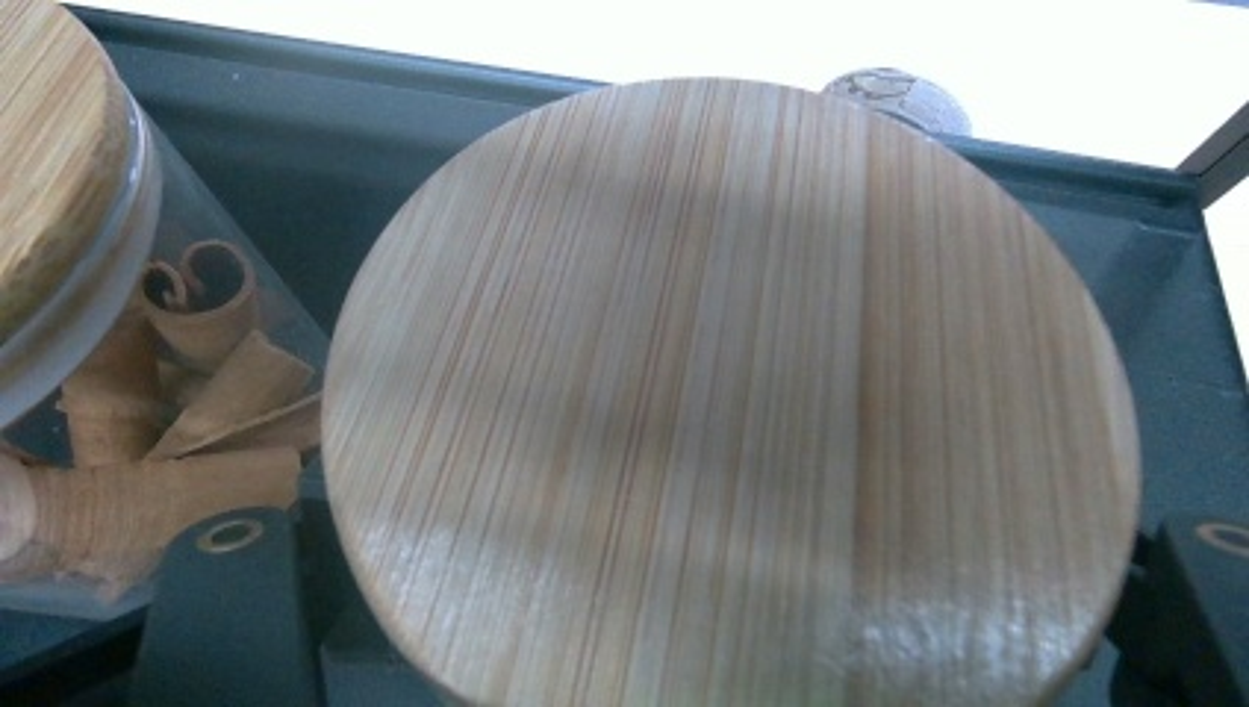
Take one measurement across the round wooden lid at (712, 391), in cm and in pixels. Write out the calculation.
Actual span ≈ 6.1 cm
Endpoints: (328, 391), (1126, 391)
Apparent span = 1126 - 328 = 798 px
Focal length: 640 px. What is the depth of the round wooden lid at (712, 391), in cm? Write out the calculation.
Distance from the camera = focal length * actual span / apparent span = 640 * 6.1 / 798 = 4.9 cm
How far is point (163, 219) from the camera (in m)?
0.080
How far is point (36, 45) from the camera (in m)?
0.069
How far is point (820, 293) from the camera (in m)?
0.053
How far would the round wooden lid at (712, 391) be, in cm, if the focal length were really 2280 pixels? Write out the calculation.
Distance from the camera = focal length * actual span / apparent span = 2280 * 6.1 / 798 = 17.4 cm
